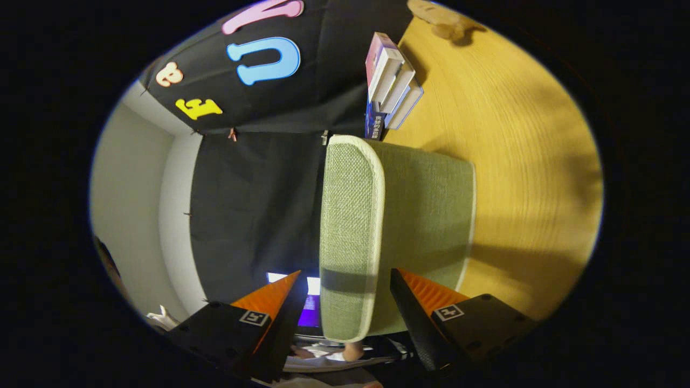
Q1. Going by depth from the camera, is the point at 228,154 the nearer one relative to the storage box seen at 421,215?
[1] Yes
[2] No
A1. 2

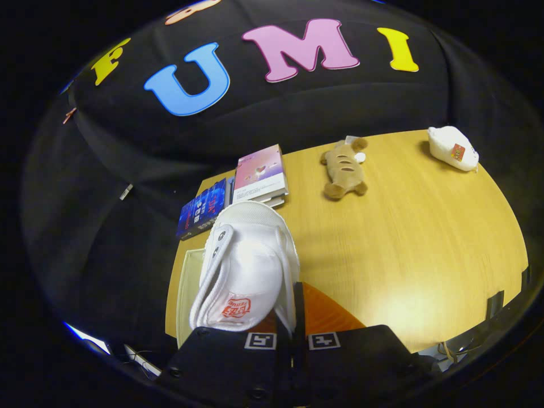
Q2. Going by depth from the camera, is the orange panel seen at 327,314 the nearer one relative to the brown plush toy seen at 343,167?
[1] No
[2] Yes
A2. 2

